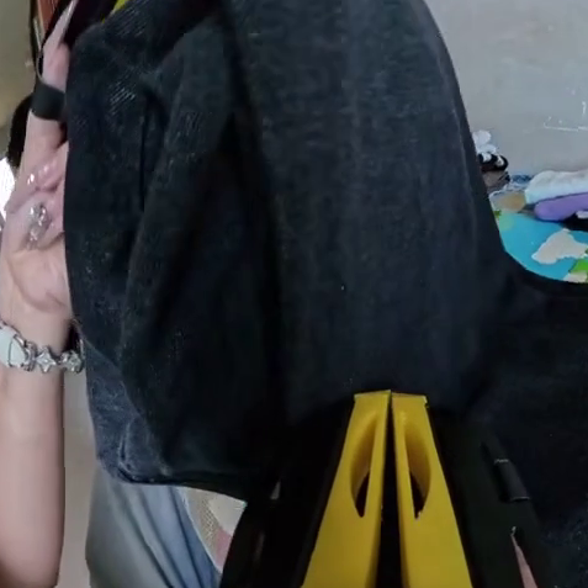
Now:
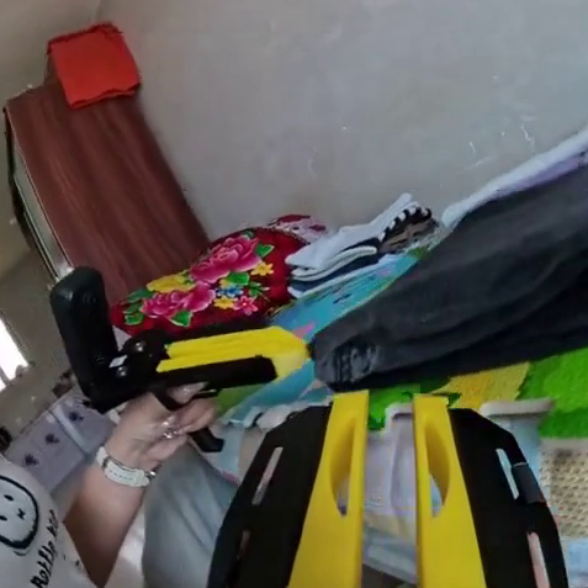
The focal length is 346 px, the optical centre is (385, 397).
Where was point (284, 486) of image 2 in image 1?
on the gripper
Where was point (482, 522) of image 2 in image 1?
on the gripper
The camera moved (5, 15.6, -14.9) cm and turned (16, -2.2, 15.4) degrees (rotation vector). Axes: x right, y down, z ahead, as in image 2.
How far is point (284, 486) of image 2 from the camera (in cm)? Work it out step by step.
Same point in image 1: it moves with the camera, so can't triangulate
Estimated depth ≈ 8.1 cm
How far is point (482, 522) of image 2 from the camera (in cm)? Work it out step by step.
Same point in image 1: it moves with the camera, so can't triangulate
Estimated depth ≈ 7.3 cm
